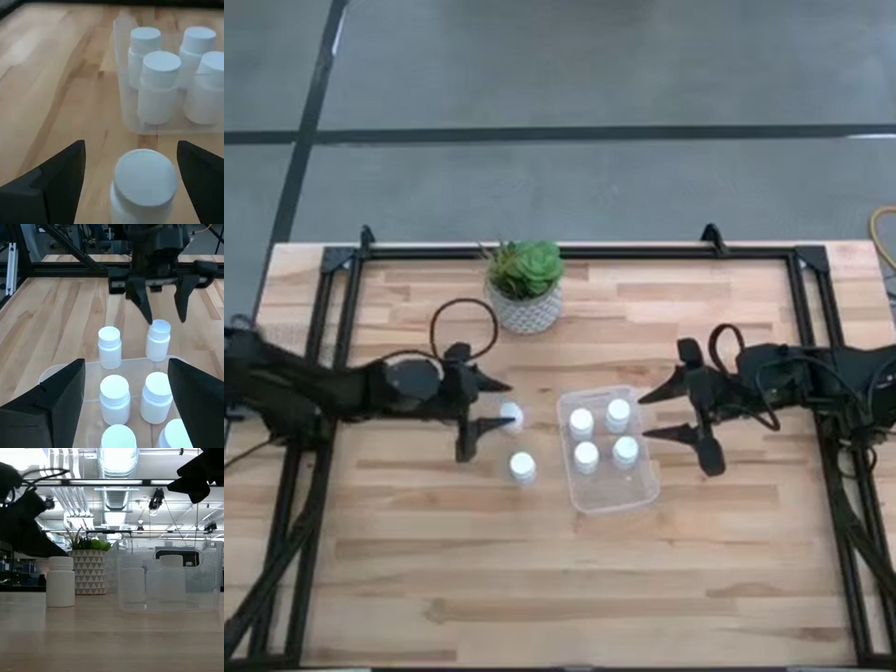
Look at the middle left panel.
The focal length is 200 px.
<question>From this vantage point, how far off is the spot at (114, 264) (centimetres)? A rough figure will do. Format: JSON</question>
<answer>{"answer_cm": 65}</answer>
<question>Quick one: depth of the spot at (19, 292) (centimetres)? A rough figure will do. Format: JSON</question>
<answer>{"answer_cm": 58}</answer>
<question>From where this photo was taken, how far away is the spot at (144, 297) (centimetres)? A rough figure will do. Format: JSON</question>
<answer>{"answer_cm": 33}</answer>
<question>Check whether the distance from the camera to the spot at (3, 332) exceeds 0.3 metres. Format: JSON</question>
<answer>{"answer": true}</answer>
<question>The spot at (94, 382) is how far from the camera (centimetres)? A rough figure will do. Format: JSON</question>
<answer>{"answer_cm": 35}</answer>
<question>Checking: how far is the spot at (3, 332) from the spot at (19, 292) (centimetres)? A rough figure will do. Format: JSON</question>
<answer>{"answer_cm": 18}</answer>
